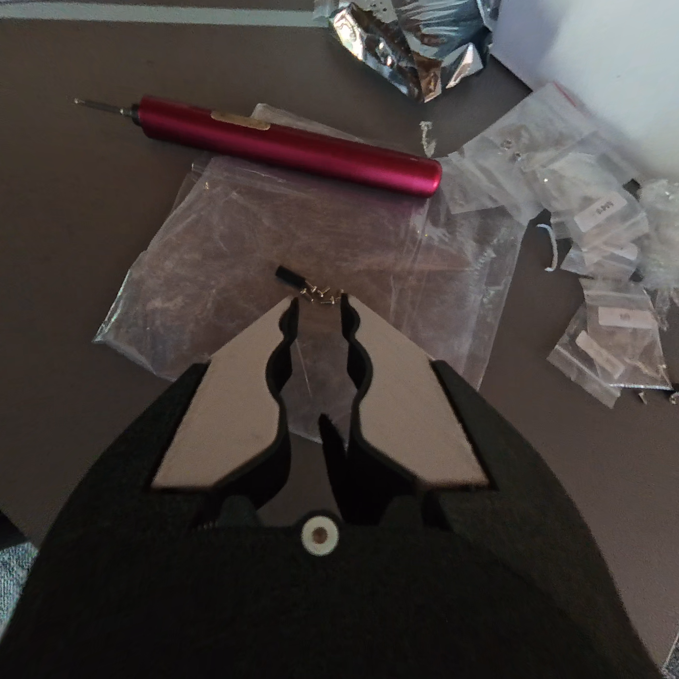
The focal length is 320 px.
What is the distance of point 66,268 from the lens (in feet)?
0.506

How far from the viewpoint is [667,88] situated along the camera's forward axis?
17.2 cm

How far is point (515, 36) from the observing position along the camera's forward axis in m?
0.201

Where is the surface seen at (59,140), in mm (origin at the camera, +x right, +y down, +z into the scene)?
(-155, -110, 166)

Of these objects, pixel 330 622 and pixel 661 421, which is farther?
pixel 661 421

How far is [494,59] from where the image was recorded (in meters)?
0.217

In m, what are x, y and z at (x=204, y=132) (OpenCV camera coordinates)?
(-0.071, -0.109, 0.162)

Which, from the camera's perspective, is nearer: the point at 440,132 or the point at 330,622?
the point at 330,622

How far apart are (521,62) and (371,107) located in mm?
104

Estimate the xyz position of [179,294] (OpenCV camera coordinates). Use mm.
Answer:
(-81, -23, 156)

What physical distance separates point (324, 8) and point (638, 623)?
383 millimetres

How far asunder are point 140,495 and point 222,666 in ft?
0.109

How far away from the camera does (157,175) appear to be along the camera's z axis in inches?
6.69

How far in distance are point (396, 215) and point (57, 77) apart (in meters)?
0.211

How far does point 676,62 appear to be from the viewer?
0.165 meters

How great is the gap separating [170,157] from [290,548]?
0.202 meters

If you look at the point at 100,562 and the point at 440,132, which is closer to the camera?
the point at 100,562

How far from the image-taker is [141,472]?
2.51 inches

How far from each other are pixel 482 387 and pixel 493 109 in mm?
180

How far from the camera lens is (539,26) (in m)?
0.190

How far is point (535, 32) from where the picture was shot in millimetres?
193
